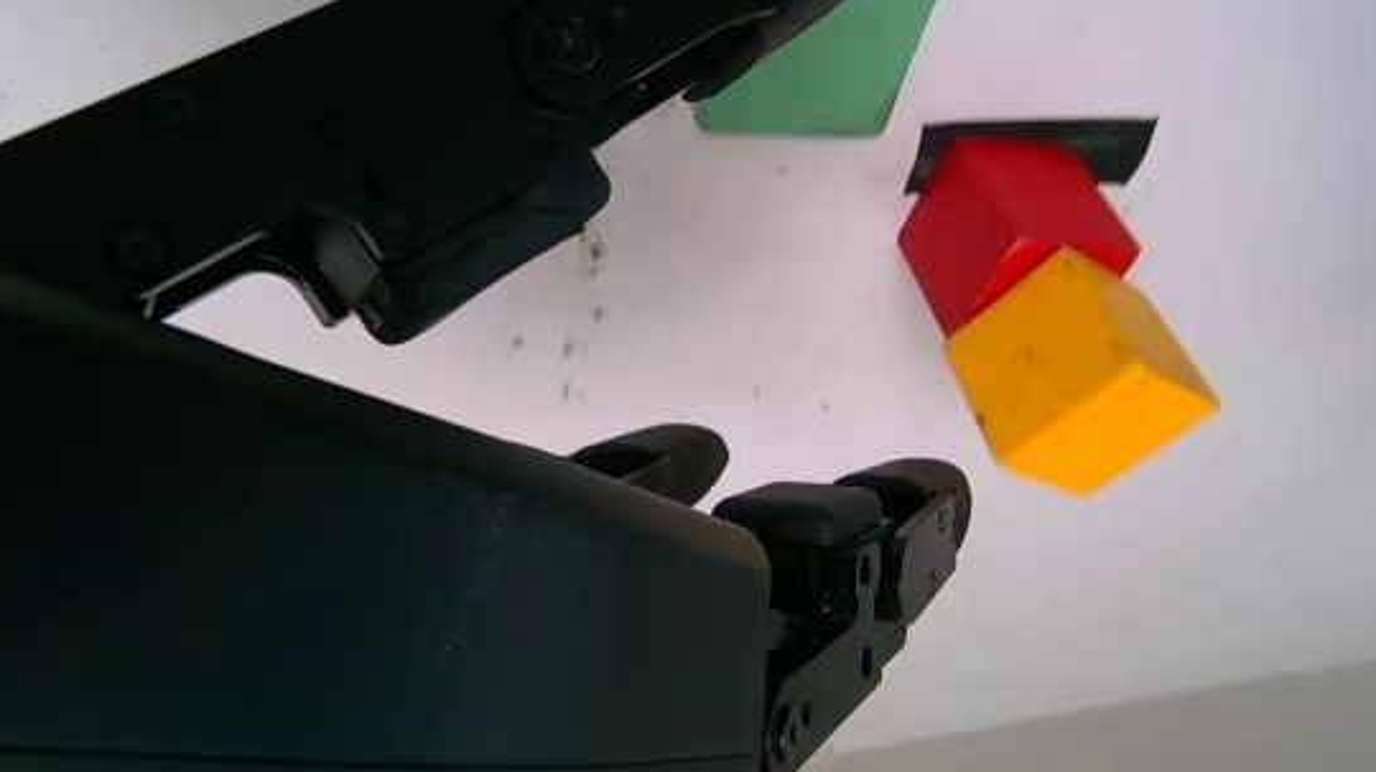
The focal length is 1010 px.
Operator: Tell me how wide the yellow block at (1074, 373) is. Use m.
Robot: Approximately 0.059 meters.
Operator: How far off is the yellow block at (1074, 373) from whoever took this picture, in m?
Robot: Its depth is about 0.268 meters.
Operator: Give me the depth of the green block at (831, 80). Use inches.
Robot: It's 9.1 inches away.
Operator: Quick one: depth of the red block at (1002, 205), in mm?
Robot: The red block at (1002, 205) sits about 295 millimeters away.
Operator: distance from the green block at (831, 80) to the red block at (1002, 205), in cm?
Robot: Approximately 9.0 centimeters.
